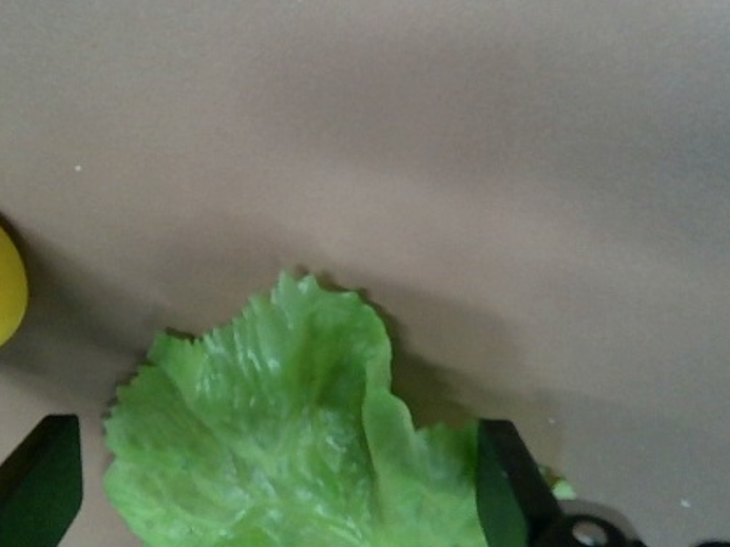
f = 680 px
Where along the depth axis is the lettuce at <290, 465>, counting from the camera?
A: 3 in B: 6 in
B
